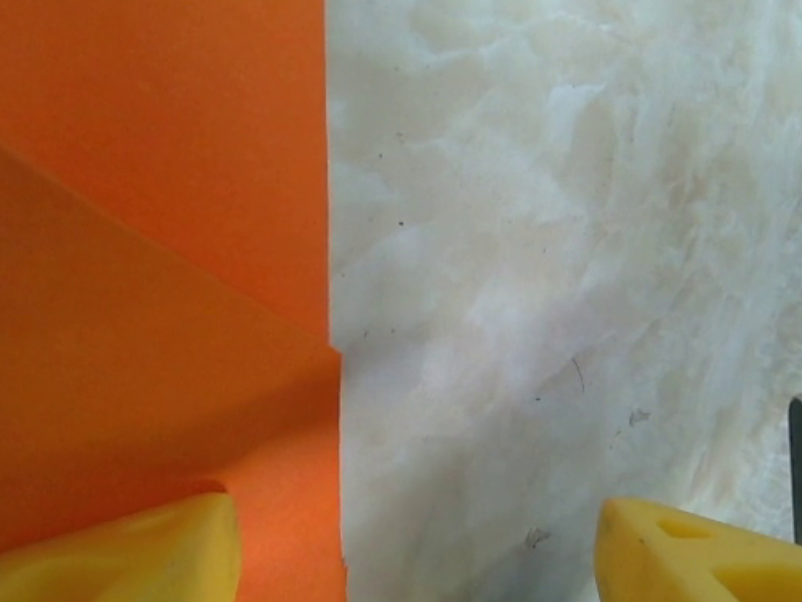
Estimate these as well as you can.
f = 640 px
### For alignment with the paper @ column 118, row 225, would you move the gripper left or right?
Left, as far as I can tell.

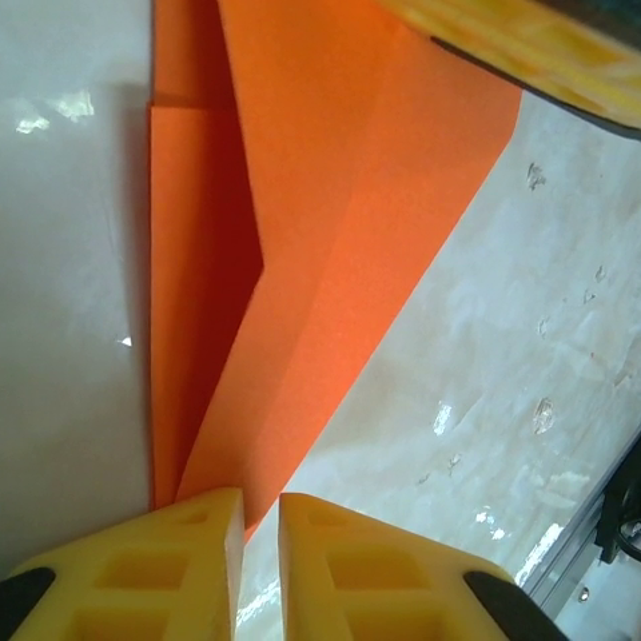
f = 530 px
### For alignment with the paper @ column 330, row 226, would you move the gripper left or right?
Right, as far as I can tell.

